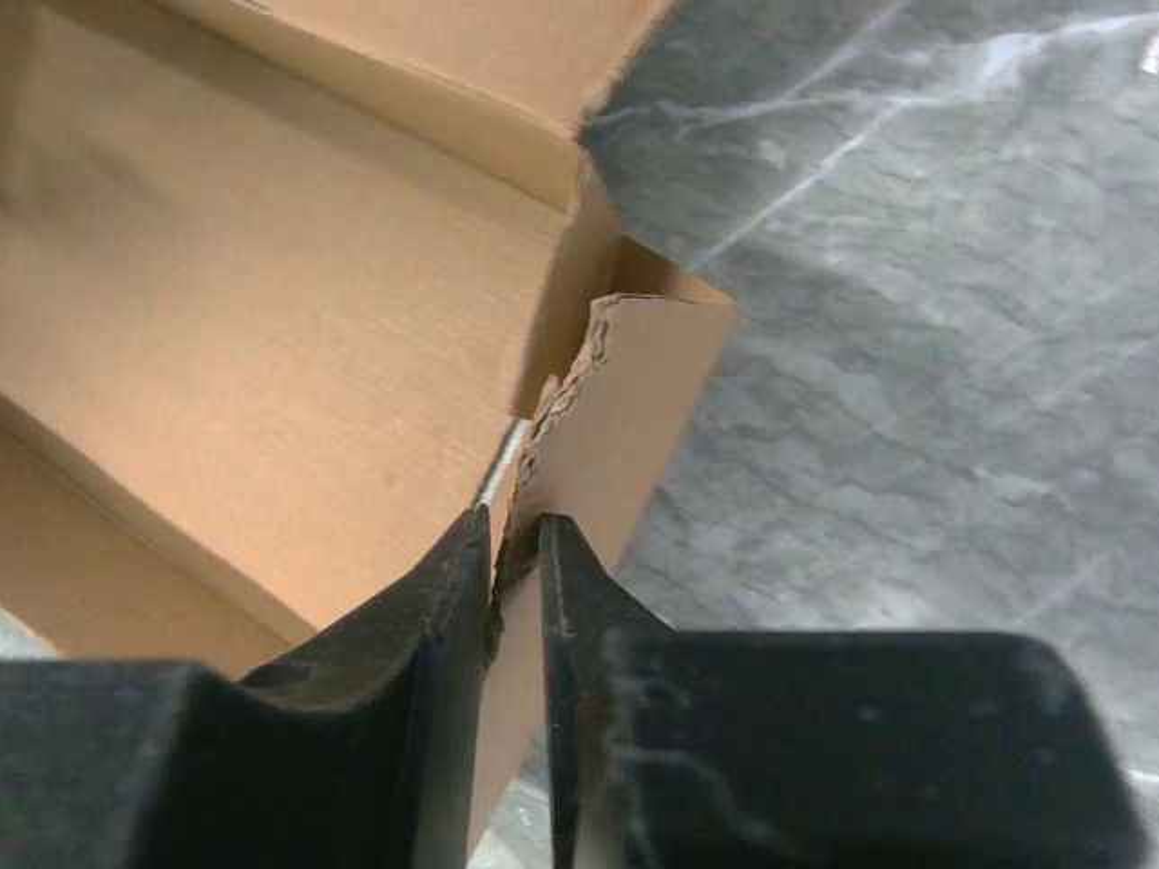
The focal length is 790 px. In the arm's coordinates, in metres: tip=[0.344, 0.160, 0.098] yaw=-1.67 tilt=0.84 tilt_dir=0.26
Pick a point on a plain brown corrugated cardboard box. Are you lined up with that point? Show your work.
Plain brown corrugated cardboard box: at (174, 324)
Where the gripper would land if lowered vertically: (638, 467)
Error right in the image ≈ -0.170 m
Error up in the image ≈ 0.043 m
Image right, in the arm's axes = (cos(yaw), sin(yaw)) = (cos(-1.67), sin(-1.67)) = (-0.099, -0.995)
Image up, in the arm's axes = (-sin(yaw), cos(yaw)) = (0.995, -0.099)
Move = error right · image right + error up · image up = -0.170 · (-0.099, -0.995) + 0.043 · (0.995, -0.099) = (0.060, 0.165) m
Goal = tip + move = (0.344, 0.160) + (0.060, 0.165) = (0.404, 0.325) m
Distance to move = √(0.060² + 0.165²) = 0.176 m
Lined up (within 0.02 m)? 0.176 ≥ 0.02, so no
